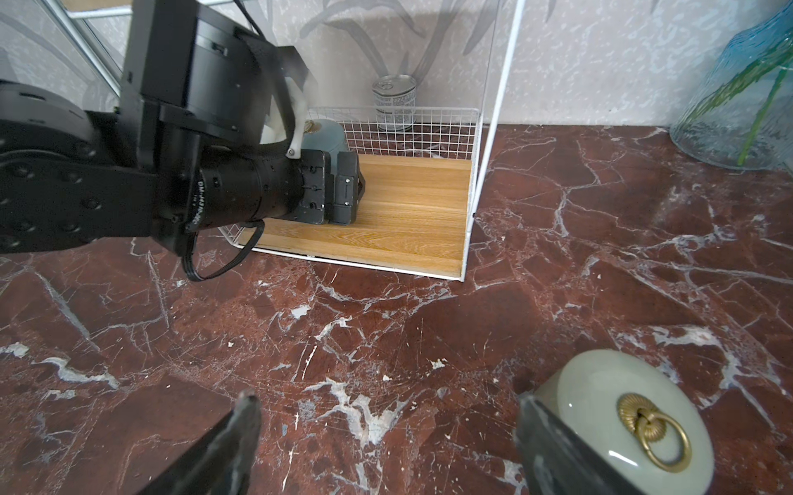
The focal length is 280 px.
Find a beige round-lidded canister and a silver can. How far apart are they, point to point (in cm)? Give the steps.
Beige round-lidded canister: pixel (609, 396), depth ≈ 15.9 cm
Silver can: pixel (392, 88), depth ≈ 46.3 cm
Gap across the image ≈ 35.0 cm
Depth gap = 46.3 − 15.9 = 30.4 cm
Total distance = √(gap across the image² + depth gap²) = √(35.0² + 30.4²) = 46.4 cm
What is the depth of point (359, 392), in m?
0.258
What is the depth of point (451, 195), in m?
0.374
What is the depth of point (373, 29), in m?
0.454
